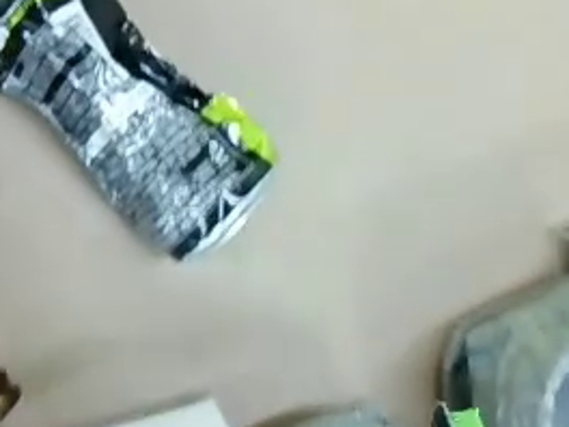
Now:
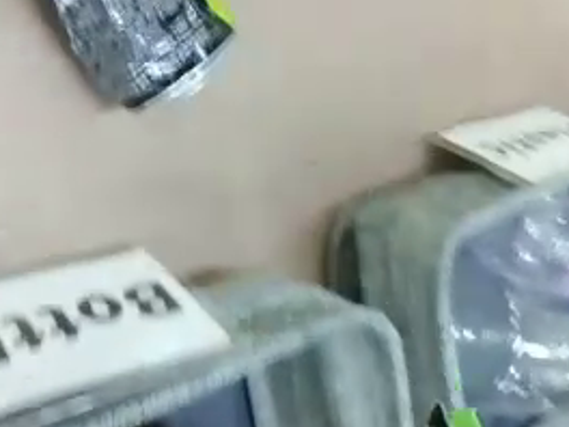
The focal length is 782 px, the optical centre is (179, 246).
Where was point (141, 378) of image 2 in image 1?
out of view
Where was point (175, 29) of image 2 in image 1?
[199, 176]
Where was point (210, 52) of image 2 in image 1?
[244, 194]
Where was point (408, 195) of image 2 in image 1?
[529, 305]
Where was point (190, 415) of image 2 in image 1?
out of view
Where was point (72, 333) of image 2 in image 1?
out of view
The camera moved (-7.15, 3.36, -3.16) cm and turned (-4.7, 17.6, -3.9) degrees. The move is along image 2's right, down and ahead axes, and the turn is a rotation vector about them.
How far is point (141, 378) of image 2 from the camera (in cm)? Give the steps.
In image 1: out of view, so can't triangulate
Depth ≈ 27.4 cm
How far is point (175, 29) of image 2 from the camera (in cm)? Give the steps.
In image 1: (199, 176)
Lens distortion: too large to triangulate
Depth ≈ 29.2 cm
